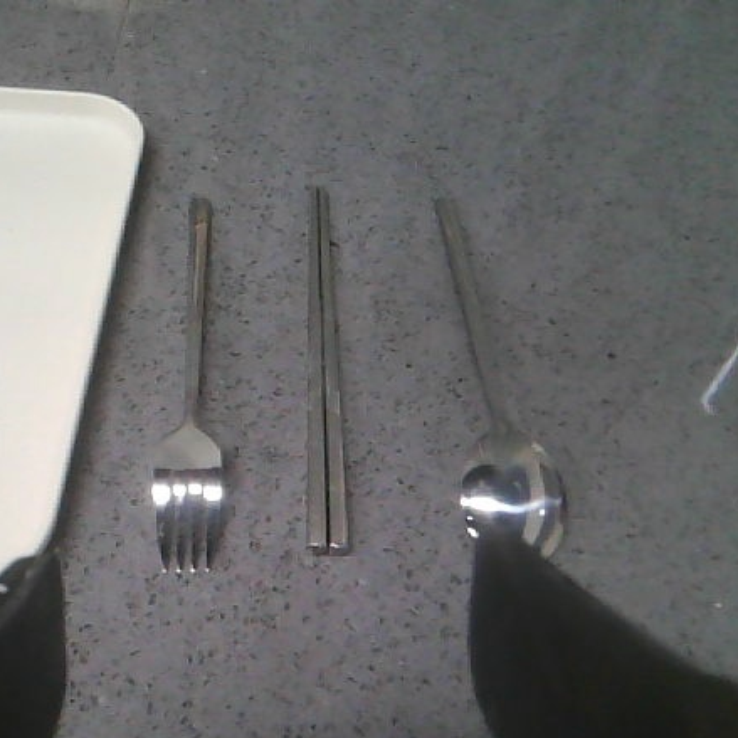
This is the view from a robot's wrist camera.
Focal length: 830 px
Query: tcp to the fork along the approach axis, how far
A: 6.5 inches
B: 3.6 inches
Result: A
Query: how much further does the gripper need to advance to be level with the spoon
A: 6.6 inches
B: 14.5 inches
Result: A
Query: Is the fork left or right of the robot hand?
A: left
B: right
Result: A
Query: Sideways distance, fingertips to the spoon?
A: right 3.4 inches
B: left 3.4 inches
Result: A
